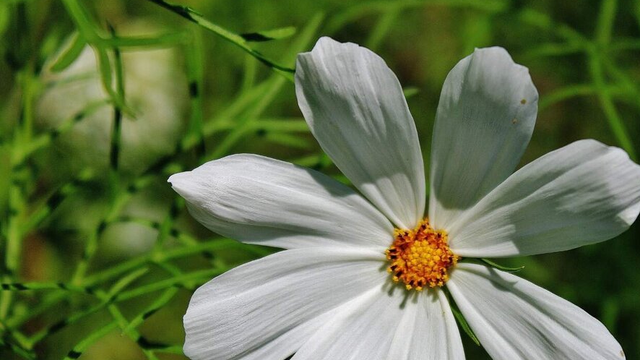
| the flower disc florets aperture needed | 0.5 in |
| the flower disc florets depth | 7.0 in |
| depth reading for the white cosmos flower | 7.0 in |
